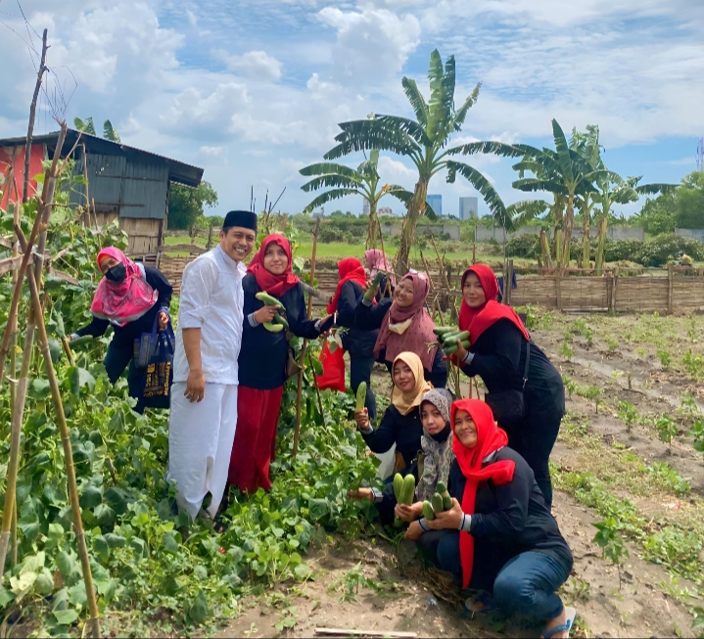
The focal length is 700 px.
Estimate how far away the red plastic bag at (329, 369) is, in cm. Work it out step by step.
Endpoints: (335, 343), (330, 389)
True size ~ 32.8 cm
Size in the image = sqrt((335 - 330)**2 + (389 - 343)**2) = 46 px
Depth = focal length * true size / size in the image = 700 * 32.8 / 46 = 499.1 cm
